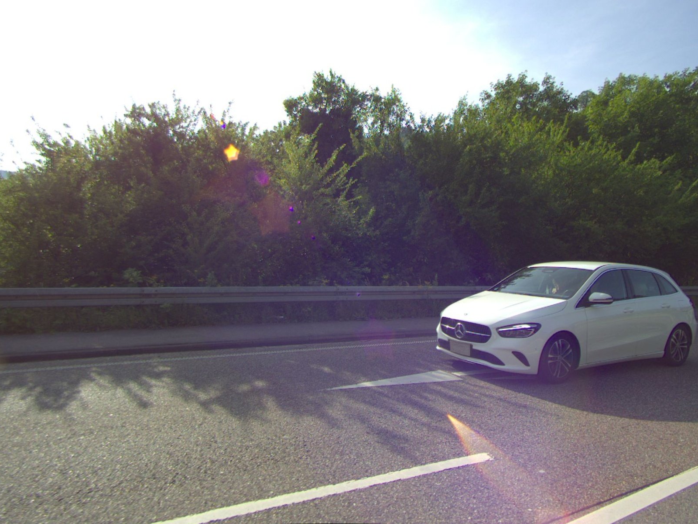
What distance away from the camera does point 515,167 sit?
12892 mm

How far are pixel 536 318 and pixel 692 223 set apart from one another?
17105mm

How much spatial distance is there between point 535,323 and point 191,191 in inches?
307

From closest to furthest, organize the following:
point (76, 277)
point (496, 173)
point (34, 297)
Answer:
point (34, 297)
point (76, 277)
point (496, 173)

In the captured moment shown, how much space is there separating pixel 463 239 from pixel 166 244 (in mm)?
8960

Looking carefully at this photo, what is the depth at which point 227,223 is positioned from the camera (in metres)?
10.2

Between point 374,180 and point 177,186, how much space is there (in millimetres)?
6802

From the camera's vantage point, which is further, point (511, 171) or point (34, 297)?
point (511, 171)

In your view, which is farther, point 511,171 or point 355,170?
point 355,170

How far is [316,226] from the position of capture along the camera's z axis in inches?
438

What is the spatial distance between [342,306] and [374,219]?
4177mm

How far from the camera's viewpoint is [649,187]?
51.6 ft

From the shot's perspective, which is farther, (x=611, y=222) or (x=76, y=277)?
(x=611, y=222)

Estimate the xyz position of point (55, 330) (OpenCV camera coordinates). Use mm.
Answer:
(-4917, 1101, 7042)

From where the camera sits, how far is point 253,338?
23.4 feet

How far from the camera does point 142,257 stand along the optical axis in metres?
9.29

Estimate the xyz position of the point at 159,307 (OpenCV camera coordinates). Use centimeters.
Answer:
(-357, 82, 796)

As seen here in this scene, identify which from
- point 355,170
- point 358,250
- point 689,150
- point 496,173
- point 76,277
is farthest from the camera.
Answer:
point 689,150

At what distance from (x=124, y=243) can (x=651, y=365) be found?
9797 mm

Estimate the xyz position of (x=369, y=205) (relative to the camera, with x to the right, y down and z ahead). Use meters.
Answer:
(0.60, -1.65, 12.98)

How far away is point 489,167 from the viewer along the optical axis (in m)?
13.5

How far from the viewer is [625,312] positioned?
20.5 feet

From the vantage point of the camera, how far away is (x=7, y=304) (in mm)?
6821
